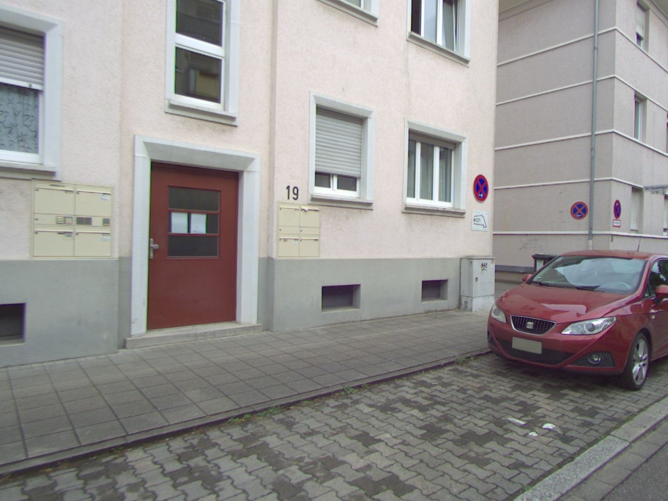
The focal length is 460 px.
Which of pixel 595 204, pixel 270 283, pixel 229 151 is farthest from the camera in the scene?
pixel 595 204

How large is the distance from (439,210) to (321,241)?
2.94 meters

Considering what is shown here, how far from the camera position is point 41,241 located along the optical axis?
16.6 ft

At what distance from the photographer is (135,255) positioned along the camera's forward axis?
5720 mm

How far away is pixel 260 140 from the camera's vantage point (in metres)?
6.79

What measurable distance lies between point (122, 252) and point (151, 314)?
2.95 ft

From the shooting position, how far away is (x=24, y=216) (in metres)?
4.99

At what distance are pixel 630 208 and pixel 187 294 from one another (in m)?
14.2

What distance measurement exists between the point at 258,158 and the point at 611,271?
5769 mm

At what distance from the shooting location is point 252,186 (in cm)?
669

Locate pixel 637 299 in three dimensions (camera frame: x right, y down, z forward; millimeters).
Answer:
(3289, 514, 4802)

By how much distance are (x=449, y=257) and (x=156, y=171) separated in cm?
572

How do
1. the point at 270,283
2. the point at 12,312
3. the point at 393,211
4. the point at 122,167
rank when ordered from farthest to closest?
the point at 393,211 → the point at 270,283 → the point at 122,167 → the point at 12,312

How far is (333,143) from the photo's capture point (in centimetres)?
760

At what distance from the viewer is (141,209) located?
5791 mm

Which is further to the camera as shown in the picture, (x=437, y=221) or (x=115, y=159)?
(x=437, y=221)

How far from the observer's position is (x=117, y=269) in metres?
5.48

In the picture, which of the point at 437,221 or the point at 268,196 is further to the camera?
the point at 437,221

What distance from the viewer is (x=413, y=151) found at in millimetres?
9150

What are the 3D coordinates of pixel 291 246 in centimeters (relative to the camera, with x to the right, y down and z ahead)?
(-63, -6, 695)

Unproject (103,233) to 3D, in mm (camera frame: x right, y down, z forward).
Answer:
(-2640, -193, 5400)

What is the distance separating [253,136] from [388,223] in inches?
112

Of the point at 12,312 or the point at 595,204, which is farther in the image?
the point at 595,204
